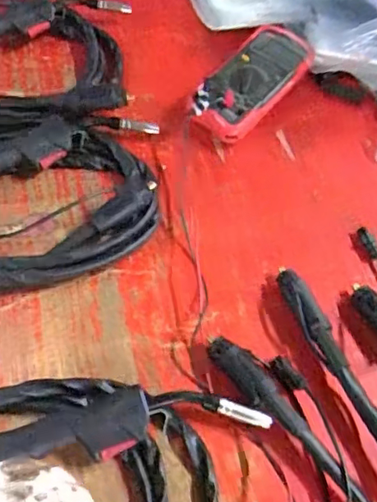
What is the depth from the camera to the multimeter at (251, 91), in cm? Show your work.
Opposite edges: (297, 34), (204, 128)
Real span across the view ≈ 18.5 cm
Span in pixels = √((297 - 204)² + (128 - 34)²) = 132 px
Focal length ≈ 540 px
Depth = focal length · real span / span in pixels = 540 · 18.5 / 132 = 75.7 cm
